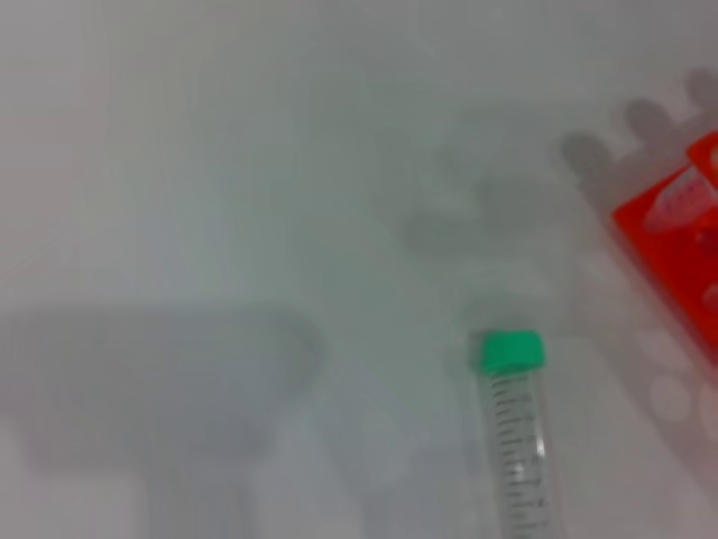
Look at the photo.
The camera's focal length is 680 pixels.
For this image, is point x=588, y=56 less than 600 millimetres away from the camera? Reply YES or NO.
Answer: YES
How far does the camera sit from point x=49, y=97, in mm?
Answer: 243 millimetres
Find the distance between point x=686, y=304 and the camera. (in mm)
Answer: 257 millimetres
